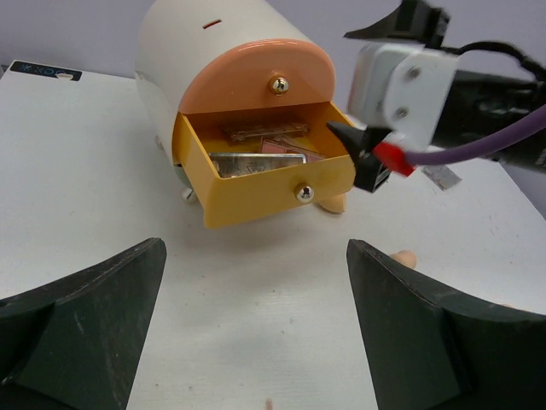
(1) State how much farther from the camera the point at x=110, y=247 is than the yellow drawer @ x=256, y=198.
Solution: 6.5 cm
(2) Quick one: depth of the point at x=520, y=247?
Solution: 65.2 cm
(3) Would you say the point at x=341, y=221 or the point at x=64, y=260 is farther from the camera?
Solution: the point at x=341, y=221
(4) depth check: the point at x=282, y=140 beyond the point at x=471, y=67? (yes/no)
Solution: no
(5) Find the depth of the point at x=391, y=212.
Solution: 61.6 cm
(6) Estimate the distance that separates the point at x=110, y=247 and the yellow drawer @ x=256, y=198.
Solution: 20.9 cm
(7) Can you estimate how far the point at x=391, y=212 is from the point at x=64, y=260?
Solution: 52.3 cm
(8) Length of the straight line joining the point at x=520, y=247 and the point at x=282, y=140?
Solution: 53.4 cm
